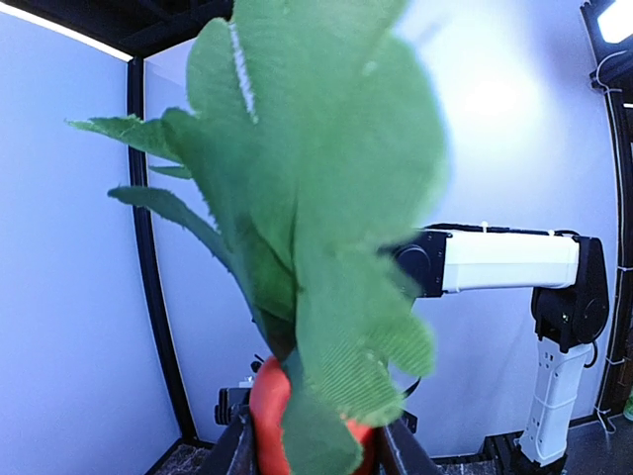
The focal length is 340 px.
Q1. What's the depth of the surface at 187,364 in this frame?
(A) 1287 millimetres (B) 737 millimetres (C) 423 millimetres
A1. (B)

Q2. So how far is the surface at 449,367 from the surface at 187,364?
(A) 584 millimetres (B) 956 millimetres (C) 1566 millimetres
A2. (A)

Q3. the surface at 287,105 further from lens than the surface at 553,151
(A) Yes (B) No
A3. (B)

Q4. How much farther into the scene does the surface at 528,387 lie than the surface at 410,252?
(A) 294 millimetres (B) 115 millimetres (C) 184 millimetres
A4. (A)

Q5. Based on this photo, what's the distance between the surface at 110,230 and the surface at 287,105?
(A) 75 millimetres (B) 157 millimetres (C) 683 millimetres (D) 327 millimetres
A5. (C)

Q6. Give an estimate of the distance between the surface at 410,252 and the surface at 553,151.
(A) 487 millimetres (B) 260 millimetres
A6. (A)

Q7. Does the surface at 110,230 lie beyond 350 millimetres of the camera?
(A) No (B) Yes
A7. (B)

